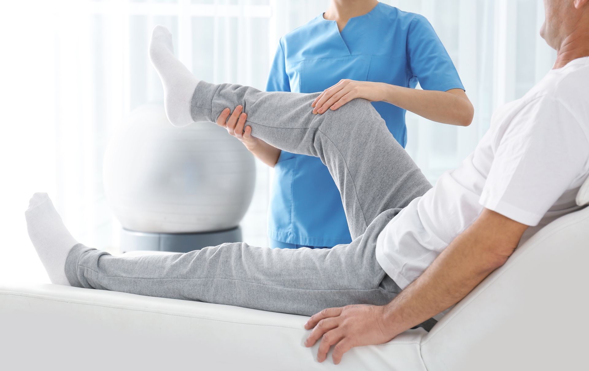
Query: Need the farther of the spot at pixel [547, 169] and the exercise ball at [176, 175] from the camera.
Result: The exercise ball at [176, 175]
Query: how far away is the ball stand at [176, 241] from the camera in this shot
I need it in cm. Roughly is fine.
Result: ~271 cm
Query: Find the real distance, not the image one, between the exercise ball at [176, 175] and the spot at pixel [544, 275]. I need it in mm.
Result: ~1435 mm
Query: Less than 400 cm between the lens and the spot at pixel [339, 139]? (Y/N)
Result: Y
